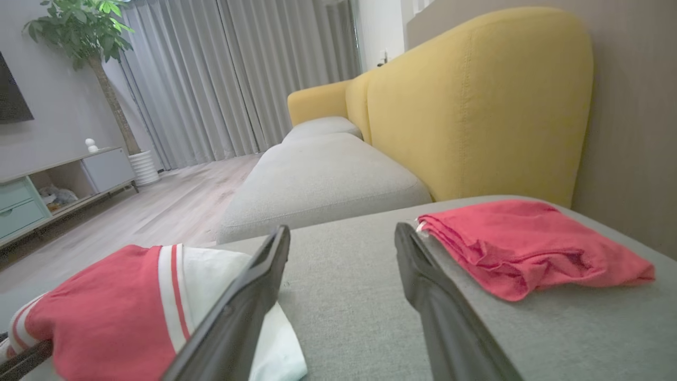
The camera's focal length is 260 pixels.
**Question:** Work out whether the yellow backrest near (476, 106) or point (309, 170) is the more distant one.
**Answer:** Point (309, 170), it's more distant.

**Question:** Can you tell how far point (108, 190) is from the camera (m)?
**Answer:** Point (108, 190) sits about 2.314 metres away.

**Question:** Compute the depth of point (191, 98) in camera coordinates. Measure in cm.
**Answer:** Roughly 335.4 centimetres.

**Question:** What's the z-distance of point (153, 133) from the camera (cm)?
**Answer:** Approximately 345.8 centimetres.

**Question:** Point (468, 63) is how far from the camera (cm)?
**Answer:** Estimated at 50.5 centimetres.

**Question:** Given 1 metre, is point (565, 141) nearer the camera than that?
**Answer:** Yes.

